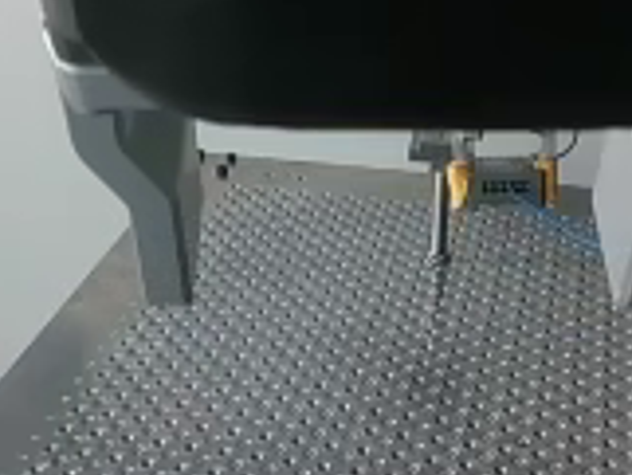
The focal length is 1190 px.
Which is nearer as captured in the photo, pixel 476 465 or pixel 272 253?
pixel 476 465

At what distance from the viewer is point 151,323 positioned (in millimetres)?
829

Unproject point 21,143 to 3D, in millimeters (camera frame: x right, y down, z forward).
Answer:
(-421, -135, 1704)

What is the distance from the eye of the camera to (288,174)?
1.05m

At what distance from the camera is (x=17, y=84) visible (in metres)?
1.66

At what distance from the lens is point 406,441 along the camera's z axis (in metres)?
0.71

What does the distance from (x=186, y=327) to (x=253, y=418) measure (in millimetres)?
116

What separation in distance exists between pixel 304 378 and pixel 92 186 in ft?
3.33

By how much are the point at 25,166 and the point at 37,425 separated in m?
1.05

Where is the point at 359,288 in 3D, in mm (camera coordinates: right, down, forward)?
(32, 37, 871)

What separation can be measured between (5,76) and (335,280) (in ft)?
3.04

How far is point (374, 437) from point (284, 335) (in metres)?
0.13

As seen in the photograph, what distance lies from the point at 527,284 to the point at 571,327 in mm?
65

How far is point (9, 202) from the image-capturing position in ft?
5.78

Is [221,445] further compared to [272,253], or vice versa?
[272,253]

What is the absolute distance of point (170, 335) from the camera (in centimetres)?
81.5

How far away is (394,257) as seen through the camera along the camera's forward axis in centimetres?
91.7

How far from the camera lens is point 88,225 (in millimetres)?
1755

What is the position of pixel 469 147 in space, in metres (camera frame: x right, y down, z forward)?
(0.104, -0.061, 0.805)

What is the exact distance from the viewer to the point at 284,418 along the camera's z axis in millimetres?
730
